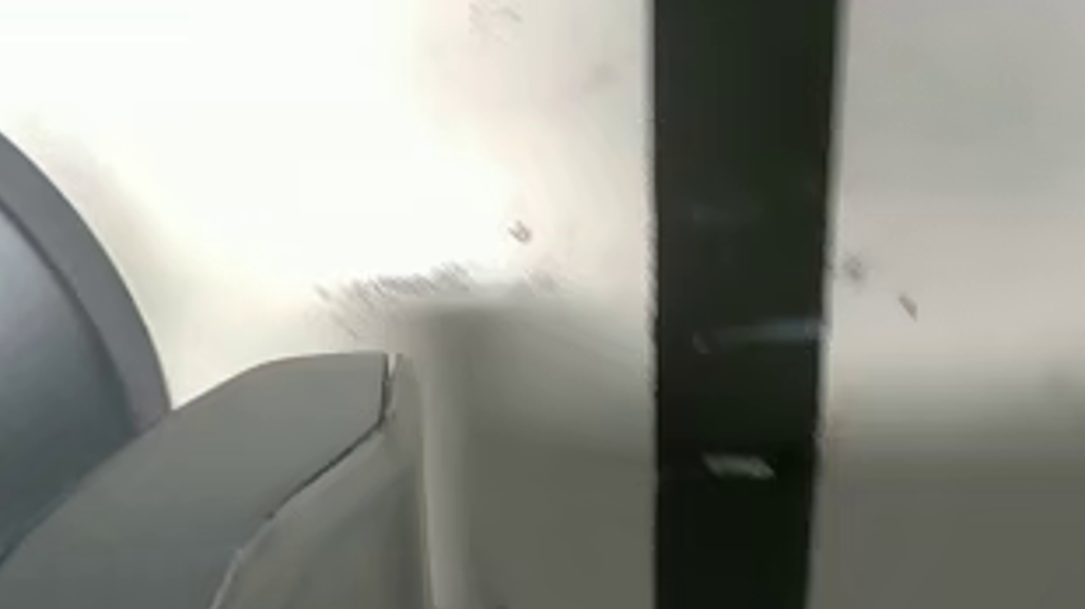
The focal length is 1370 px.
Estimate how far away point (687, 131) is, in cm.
15.1
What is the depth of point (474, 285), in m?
0.166
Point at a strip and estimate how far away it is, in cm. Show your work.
Location: (743, 281)
Opposite edges: (653, 286), (824, 296)
Apparent size = √((824 − 653)² + (296 − 286)²) = 171 px
Actual size ≈ 1.9 cm
Distance = focal length × actual size ÷ apparent size = 1370 × 1.9 ÷ 171 = 15.2 cm
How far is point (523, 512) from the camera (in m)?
0.181
